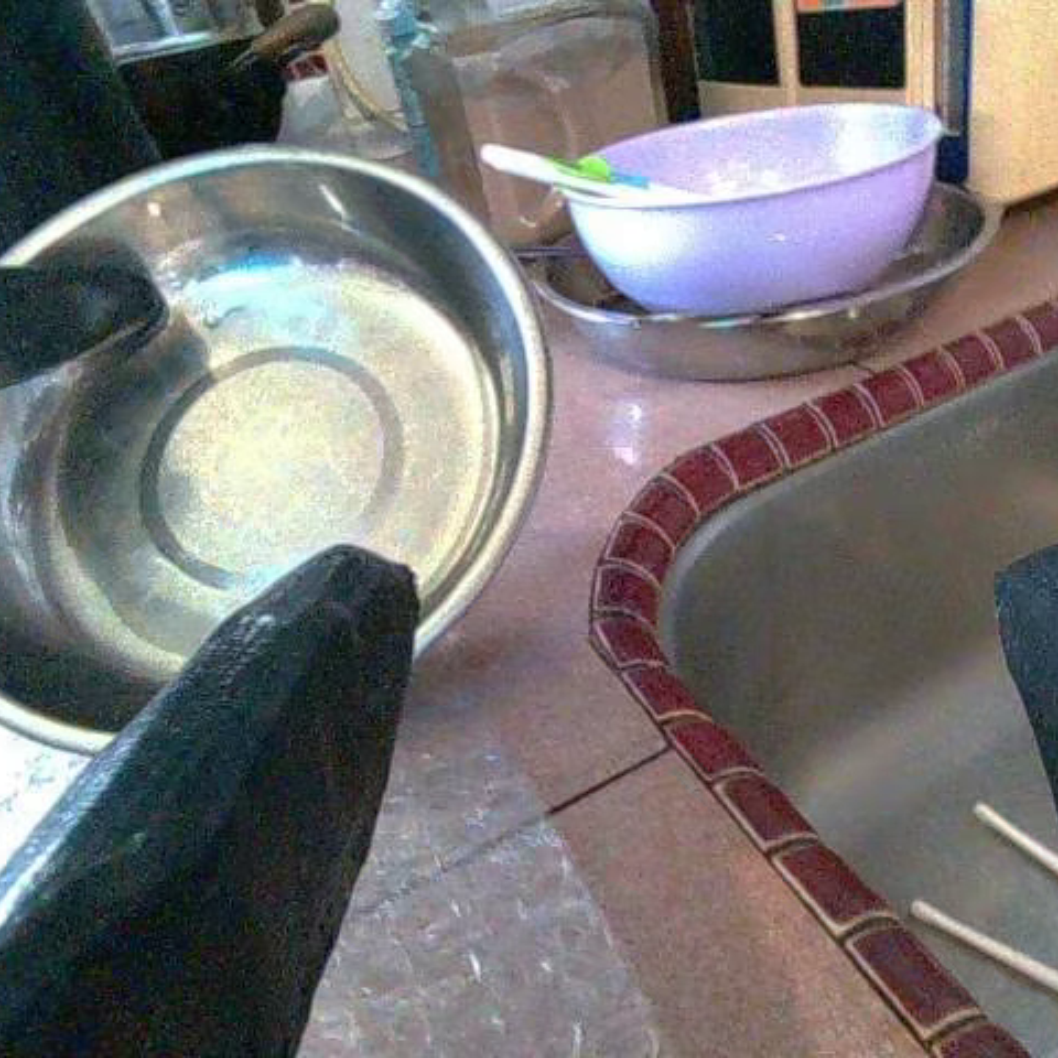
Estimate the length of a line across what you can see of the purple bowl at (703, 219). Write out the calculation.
Actual size ≈ 12.4 cm
Opposite edges: (579, 237), (929, 187)
Size in the image = √((929 − 579)² + (237 − 187)²) = 354 px
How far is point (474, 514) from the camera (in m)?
0.211
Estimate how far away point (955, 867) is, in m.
0.316
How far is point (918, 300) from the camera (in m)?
0.292
